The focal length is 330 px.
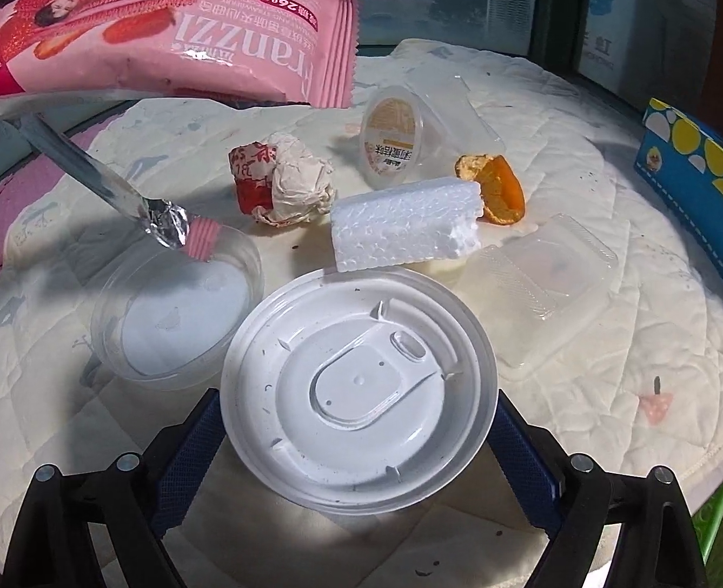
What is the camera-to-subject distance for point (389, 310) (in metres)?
0.135

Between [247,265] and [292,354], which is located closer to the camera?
[292,354]

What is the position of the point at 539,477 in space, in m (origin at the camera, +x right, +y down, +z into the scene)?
(0.044, 0.045, 0.064)

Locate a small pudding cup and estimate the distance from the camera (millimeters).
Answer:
[396, 136], 191 millimeters

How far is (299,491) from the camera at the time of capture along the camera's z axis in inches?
3.58

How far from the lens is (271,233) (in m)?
0.184

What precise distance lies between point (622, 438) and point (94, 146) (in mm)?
611

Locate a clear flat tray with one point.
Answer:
(542, 282)

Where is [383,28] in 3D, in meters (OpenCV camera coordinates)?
(0.047, -0.531, 0.511)

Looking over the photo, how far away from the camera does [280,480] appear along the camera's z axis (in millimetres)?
92

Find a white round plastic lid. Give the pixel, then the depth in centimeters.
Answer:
(358,390), 12.2 centimeters

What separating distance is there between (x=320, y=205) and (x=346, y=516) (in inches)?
5.68

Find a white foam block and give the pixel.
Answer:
(404, 230)

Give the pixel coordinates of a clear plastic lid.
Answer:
(179, 319)

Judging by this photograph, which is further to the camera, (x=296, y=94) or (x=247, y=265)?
(x=247, y=265)

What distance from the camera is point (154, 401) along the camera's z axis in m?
0.120

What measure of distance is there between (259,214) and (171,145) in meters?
0.237

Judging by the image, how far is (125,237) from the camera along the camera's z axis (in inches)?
7.73

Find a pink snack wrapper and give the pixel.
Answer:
[147,33]

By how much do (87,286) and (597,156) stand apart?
450mm

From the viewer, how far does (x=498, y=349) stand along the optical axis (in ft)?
0.428

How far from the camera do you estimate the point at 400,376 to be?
12.4 cm

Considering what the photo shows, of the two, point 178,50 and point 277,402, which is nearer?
point 178,50
